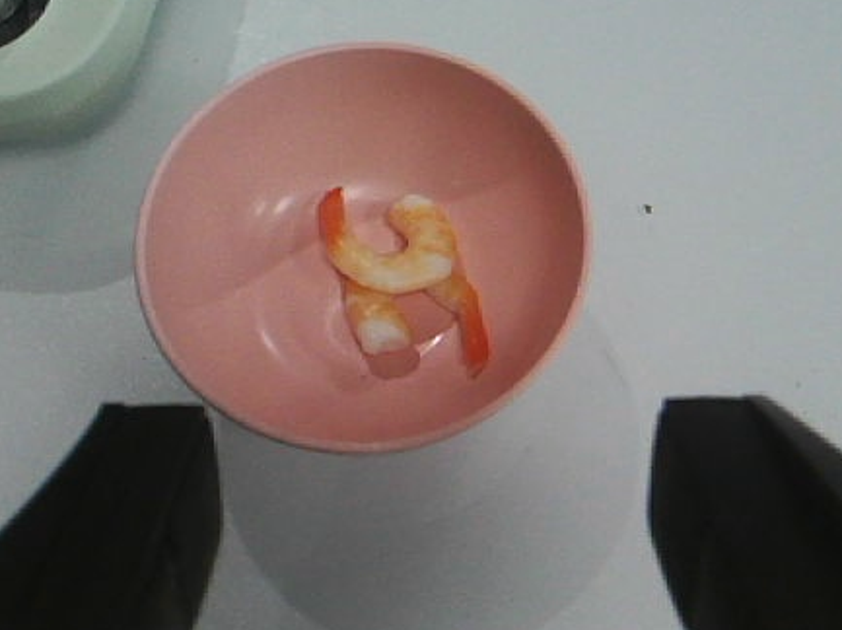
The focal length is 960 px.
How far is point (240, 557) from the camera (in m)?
0.298
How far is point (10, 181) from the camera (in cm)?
36.1
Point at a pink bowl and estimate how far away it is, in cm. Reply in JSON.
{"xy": [384, 119], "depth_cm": 33.1}
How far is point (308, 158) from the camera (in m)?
0.333
